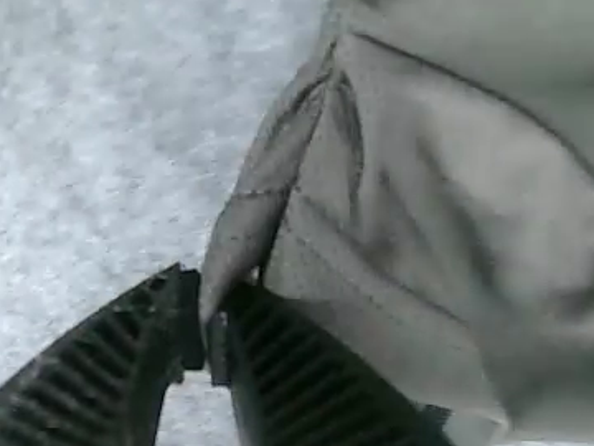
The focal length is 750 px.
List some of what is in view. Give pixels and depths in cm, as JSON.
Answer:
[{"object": "shirt", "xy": [522, 128], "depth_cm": 13.5}]

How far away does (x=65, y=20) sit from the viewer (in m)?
0.150

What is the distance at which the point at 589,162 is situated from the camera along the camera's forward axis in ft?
0.448

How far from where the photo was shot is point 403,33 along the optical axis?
0.426 ft

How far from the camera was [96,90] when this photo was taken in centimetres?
16.0

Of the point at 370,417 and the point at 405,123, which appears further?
the point at 405,123

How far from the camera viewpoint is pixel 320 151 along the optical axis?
13.8cm

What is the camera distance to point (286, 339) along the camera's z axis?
114mm

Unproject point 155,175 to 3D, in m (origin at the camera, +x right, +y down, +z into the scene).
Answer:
(-0.033, -0.011, 0.172)

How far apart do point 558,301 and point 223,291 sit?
6.7 centimetres

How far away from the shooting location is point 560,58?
12.6 cm

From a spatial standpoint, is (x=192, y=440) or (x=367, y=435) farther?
(x=192, y=440)

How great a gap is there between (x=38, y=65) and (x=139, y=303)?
67 millimetres

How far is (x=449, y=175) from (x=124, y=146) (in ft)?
0.240

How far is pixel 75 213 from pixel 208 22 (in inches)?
2.60

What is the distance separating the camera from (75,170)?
175 mm

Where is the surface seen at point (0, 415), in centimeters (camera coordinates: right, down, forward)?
(-3.7, 2.4, 9.3)

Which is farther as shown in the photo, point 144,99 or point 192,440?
point 192,440
